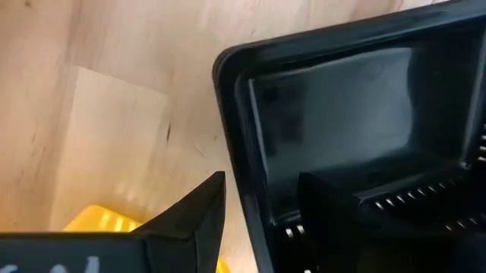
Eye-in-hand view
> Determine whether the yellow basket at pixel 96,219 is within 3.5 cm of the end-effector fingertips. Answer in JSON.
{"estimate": false}
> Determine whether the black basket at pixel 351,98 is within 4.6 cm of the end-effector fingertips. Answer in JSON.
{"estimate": false}
